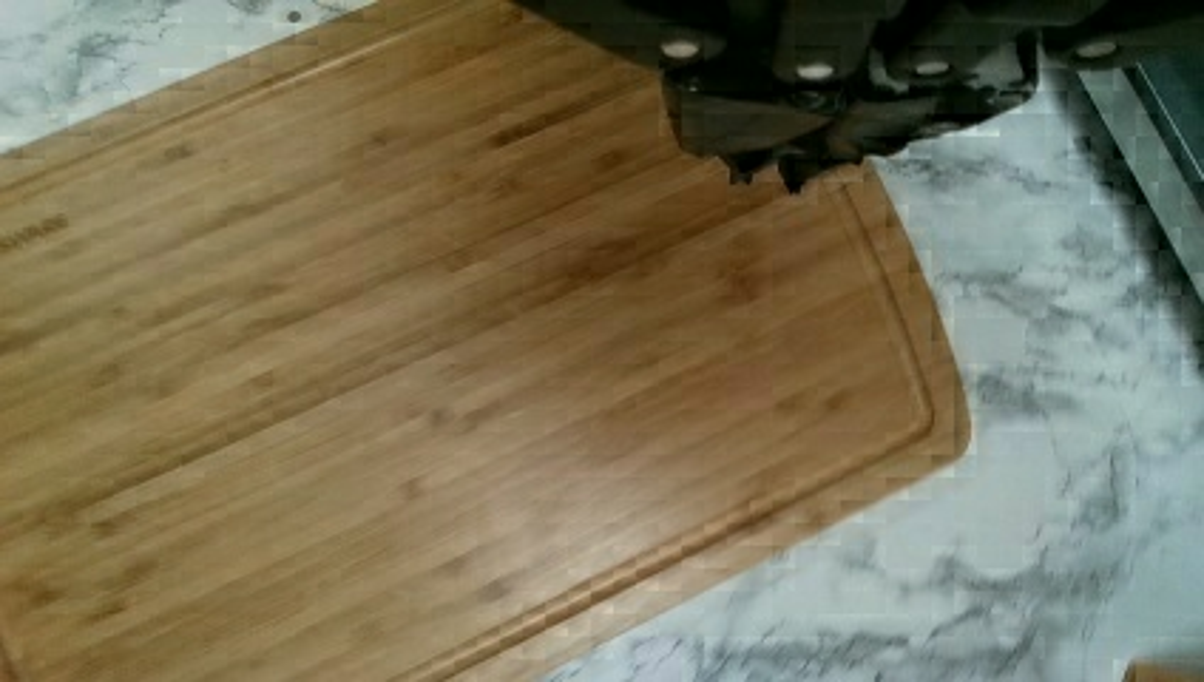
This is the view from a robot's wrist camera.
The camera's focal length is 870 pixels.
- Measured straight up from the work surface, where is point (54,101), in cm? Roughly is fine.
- ~0 centimeters.
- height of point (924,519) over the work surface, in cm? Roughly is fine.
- ~0 centimeters.
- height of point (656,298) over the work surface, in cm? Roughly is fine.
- ~2 centimeters.
